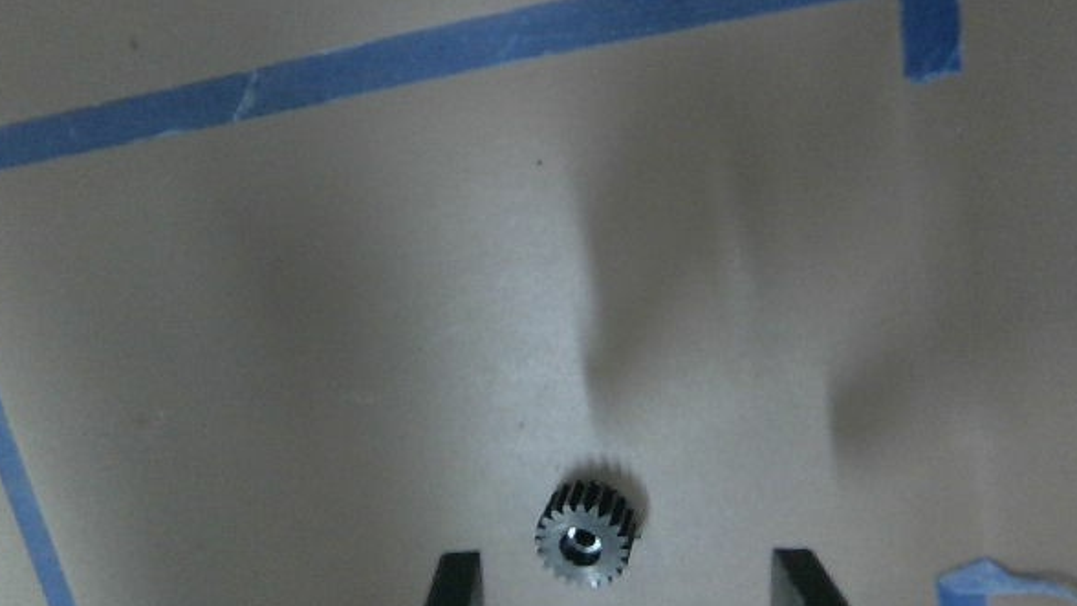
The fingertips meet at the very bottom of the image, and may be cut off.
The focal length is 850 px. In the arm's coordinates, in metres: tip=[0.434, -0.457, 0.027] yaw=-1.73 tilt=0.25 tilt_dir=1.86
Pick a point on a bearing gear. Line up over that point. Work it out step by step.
Bearing gear: at (590, 542)
Where the gripper would land: (649, 508)
Gap right in the picture ≈ -0.013 m
Gap up in the picture ≈ -0.007 m
Picture right, in the arm's axes = (cos(yaw), sin(yaw)) = (cos(-1.73), sin(-1.73)) = (-0.159, -0.987)
Picture up, in the arm's axes = (-sin(yaw), cos(yaw)) = (0.987, -0.159)
Move = gap right × picture right + gap up × picture up = -0.013 × (-0.159, -0.987) + (-0.007) × (0.987, -0.159) = (-0.005, 0.014) m
Target = tip + move = (0.434, -0.457) + (-0.005, 0.014) = (0.429, -0.443) m
Length of the move = √((-0.005)² + 0.014²) = 0.015 m
Lined up before the move (within 0.02 m)? 0.015 < 0.02, so yes
